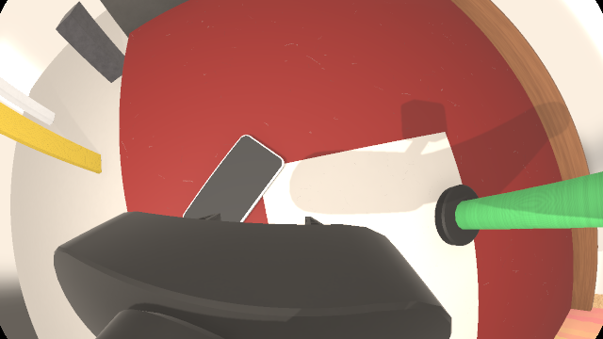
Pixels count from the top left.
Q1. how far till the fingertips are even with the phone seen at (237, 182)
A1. 0.12 metres

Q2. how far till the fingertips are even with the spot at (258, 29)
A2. 0.24 metres

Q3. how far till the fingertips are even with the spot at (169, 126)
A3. 0.16 metres

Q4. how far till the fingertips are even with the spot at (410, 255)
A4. 0.09 metres

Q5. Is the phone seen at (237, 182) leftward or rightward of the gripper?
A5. left

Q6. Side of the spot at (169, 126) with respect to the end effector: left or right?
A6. left

